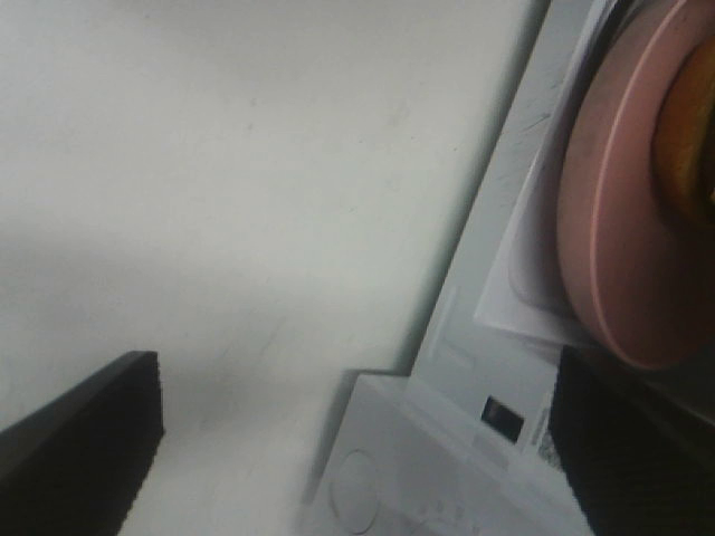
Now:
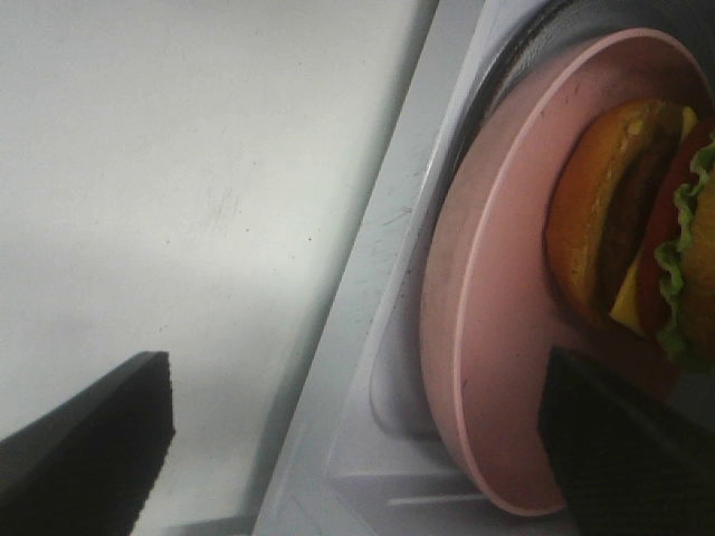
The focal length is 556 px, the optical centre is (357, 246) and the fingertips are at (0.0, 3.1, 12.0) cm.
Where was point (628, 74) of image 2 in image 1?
out of view
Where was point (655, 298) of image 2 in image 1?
out of view
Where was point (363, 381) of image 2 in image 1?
[505, 253]
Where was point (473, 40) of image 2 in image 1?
out of view
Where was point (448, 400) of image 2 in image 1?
[582, 255]
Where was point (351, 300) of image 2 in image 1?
[494, 192]
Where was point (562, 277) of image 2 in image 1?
[669, 172]
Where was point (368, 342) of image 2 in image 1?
[511, 220]
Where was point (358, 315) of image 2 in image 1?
[501, 201]
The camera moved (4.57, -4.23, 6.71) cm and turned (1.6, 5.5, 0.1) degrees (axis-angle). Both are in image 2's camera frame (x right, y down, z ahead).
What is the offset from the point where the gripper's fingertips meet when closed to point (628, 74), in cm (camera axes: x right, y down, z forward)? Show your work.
Match in image 1: out of view, so can't triangulate
Depth by eye ~ 25.7 cm
Right of the camera = (x - centre x) * depth / focal length = (628 - 357) * 25.7 / 556 = 12.5 cm
Down from the camera = (y - centre y) * depth / focal length = (74 - 246) * 25.7 / 556 = -8.0 cm
From the fingertips = (right, down, depth) - fingertips = (12.5, -8.0, 25.7) - (0.0, 3.1, 12.0) = (12.5, -11.1, 13.7) cm
Between the fingers? no
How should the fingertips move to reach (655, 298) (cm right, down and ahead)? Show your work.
Match in image 1: out of view, so can't triangulate
Depth by eye ~ 21.5 cm
Right of the camera = (x - centre x) * depth / focal length = (655 - 357) * 21.5 / 556 = 11.5 cm
Down from the camera = (y - centre y) * depth / focal length = (298 - 246) * 21.5 / 556 = 2.0 cm
From the fingertips = (right, down, depth) - fingertips = (11.5, 2.0, 21.5) - (0.0, 3.1, 12.0) = (11.5, -1.1, 9.5) cm
Between the fingers? no
